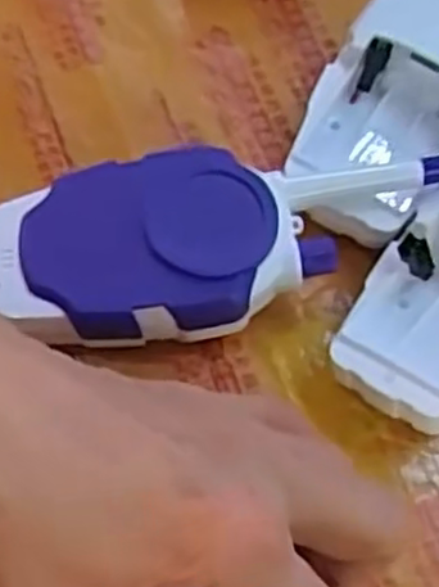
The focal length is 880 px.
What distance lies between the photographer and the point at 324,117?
355 millimetres

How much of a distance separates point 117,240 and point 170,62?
11.3cm

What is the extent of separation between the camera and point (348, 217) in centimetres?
33.3

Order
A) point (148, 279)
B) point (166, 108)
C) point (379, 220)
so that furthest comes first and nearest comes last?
1. point (166, 108)
2. point (379, 220)
3. point (148, 279)

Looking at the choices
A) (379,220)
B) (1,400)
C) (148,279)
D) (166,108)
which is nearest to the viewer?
(1,400)

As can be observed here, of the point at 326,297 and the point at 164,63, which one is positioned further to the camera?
the point at 164,63

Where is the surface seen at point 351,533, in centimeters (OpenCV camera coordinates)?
(3.5, 6.3, 22.8)

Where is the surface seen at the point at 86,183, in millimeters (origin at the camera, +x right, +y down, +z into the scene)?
(-47, -38, 316)

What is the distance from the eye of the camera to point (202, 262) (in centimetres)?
29.6

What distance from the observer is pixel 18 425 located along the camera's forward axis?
0.203 m

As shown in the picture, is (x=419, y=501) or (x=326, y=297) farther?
(x=326, y=297)

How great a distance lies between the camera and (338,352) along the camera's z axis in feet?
1.003

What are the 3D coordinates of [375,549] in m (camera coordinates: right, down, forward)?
(0.042, 0.068, 0.232)

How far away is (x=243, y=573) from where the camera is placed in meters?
0.197

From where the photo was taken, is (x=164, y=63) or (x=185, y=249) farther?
(x=164, y=63)

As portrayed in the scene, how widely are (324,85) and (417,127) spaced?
0.044 metres

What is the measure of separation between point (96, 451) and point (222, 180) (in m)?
0.134

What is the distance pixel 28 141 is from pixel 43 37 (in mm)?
50

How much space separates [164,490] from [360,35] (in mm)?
220

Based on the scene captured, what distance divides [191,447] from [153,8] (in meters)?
0.242

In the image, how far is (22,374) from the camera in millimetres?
213

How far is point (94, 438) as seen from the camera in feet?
0.670

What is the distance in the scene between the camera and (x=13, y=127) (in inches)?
14.12
